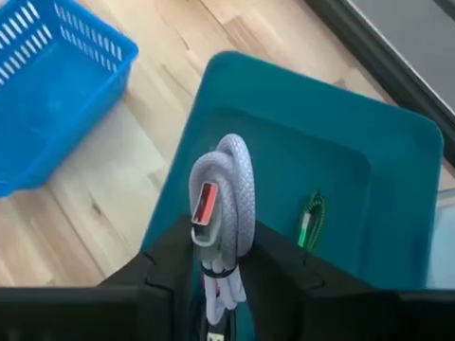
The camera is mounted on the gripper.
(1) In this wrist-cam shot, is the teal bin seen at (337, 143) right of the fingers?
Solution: yes
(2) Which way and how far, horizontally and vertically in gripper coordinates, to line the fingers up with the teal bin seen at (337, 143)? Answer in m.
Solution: right 0.135 meters, down 0.021 meters
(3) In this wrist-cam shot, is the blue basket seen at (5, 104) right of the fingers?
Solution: no
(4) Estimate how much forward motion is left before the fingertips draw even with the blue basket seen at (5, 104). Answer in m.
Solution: approx. 0.190 meters
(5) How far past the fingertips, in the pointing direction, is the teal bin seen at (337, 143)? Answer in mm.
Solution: approx. 189 millimeters
